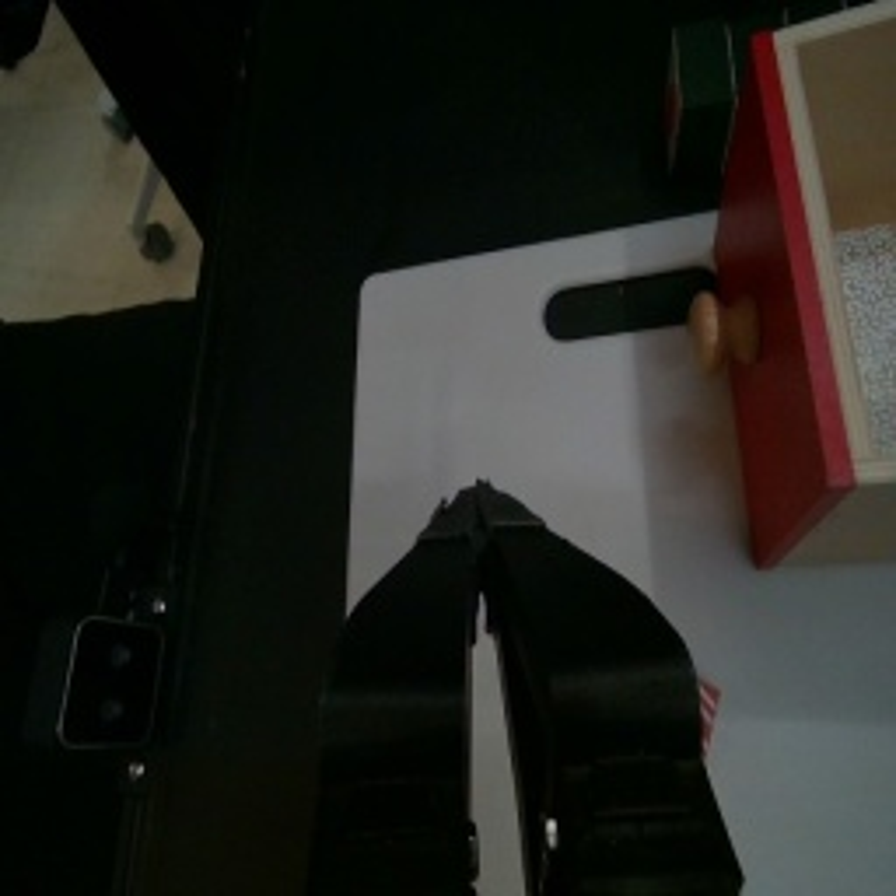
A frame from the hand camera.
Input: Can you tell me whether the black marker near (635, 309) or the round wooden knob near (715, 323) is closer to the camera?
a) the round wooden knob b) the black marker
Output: a
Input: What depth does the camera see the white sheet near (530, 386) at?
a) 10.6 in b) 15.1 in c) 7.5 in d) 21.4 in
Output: a
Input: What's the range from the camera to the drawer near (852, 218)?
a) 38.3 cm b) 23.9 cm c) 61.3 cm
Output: b
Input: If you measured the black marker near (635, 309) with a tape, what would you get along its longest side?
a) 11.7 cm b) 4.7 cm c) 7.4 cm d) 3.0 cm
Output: c
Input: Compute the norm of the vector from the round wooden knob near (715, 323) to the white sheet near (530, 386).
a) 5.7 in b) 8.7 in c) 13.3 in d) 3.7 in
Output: d
